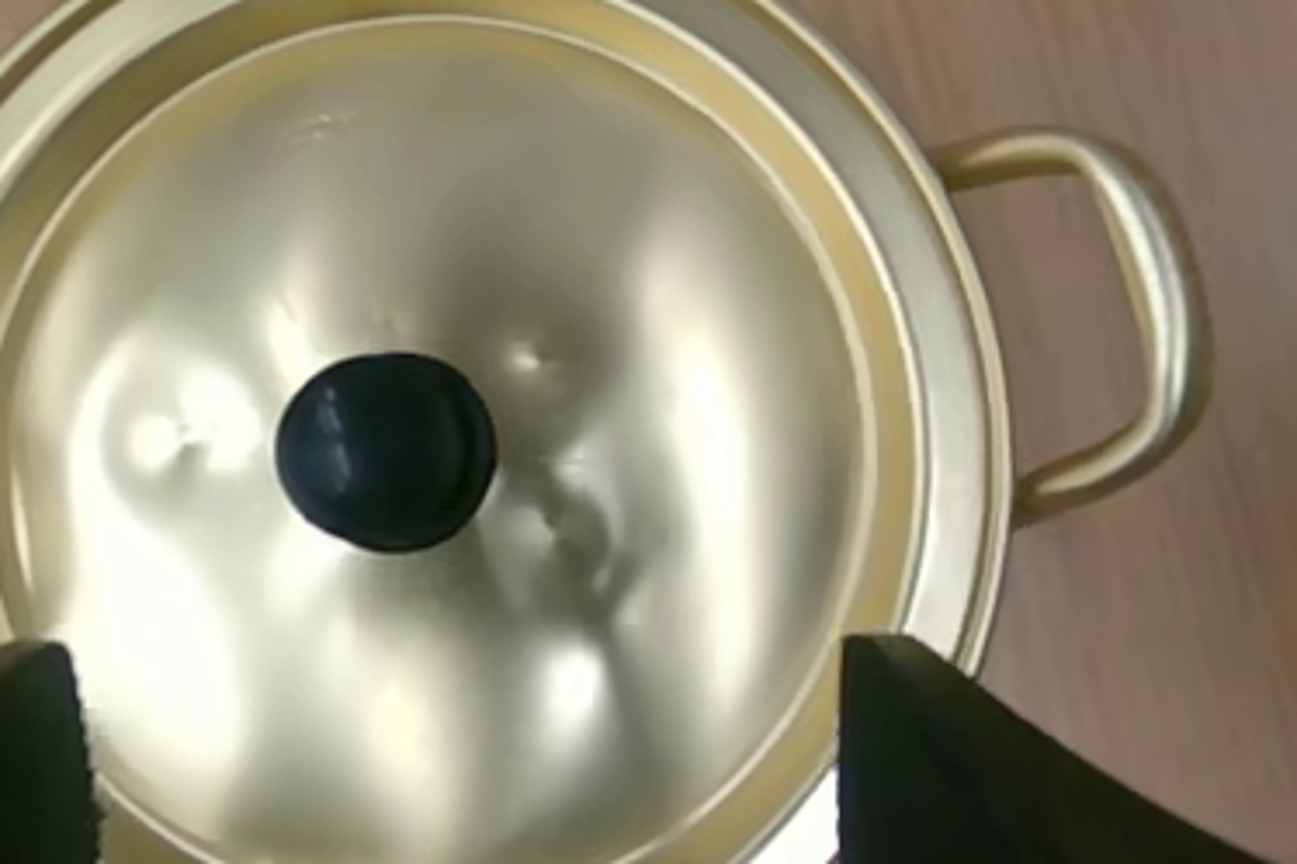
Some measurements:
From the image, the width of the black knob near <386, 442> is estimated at 2.9 centimetres.
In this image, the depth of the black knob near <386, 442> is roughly 16.8 centimetres.
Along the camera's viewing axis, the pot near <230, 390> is 20.4 centimetres out.
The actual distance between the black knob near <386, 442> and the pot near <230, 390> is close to 4.6 centimetres.
